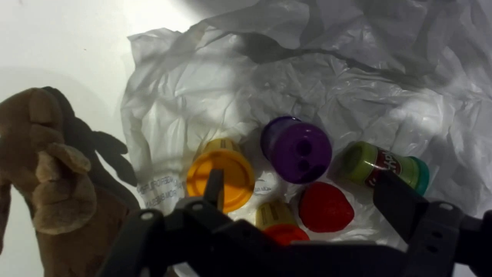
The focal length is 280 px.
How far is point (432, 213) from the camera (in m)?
0.11
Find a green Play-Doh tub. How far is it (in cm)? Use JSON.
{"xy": [355, 160], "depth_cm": 24.2}
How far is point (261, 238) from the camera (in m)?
0.09
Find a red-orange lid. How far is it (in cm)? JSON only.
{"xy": [287, 234], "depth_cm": 23.0}
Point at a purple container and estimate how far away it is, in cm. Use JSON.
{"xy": [302, 151], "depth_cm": 19.7}
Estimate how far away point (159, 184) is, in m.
0.22
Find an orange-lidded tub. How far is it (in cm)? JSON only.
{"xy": [240, 169], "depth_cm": 21.0}
